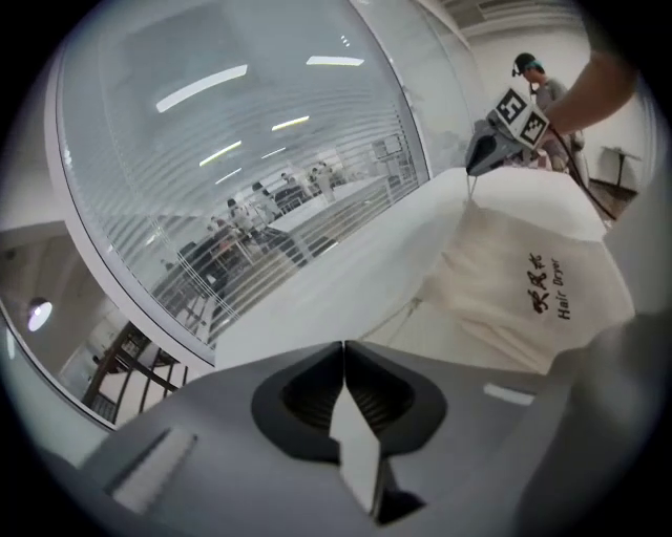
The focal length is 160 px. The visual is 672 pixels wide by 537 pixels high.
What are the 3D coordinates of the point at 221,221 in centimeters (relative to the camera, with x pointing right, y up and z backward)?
(-27.4, 10.5, -31.5)

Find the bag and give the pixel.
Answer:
(515, 282)

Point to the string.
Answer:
(387, 321)

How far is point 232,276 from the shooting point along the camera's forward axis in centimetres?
36.0

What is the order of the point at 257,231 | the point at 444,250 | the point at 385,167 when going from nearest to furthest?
the point at 444,250, the point at 257,231, the point at 385,167

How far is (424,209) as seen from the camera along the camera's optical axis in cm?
43.7

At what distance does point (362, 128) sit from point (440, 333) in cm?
59.0

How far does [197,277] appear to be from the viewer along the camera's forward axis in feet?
1.029

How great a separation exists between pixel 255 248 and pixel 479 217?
0.556 m

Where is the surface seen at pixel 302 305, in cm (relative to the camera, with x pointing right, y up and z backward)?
(-7.2, -8.0, -31.3)

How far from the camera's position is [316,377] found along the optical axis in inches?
2.96

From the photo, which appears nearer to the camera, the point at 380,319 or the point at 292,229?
the point at 380,319

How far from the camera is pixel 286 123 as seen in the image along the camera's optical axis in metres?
0.312

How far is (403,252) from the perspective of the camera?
1.055ft

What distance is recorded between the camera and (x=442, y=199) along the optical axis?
1.439ft

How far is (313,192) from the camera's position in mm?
410

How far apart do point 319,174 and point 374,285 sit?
337 mm

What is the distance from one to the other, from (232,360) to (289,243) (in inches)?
12.11

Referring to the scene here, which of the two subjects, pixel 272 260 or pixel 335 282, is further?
pixel 272 260
